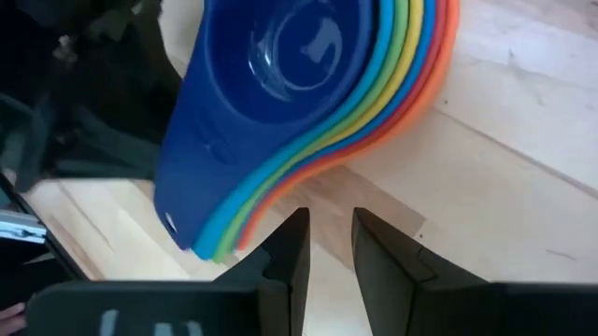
* **more remote of the dark blue cup at (x=281, y=65) and the spot at (x=162, y=268):** the spot at (x=162, y=268)
* **lens-to-spot at (x=363, y=203) distance:** 15.2 cm
* **true distance the dark blue cup at (x=281, y=65) to the spot at (x=461, y=197):** 9.5 cm
* **deeper of the spot at (x=461, y=197) and the spot at (x=361, y=313):** the spot at (x=361, y=313)
* **closest between the spot at (x=206, y=252) and the spot at (x=15, y=210):** the spot at (x=206, y=252)
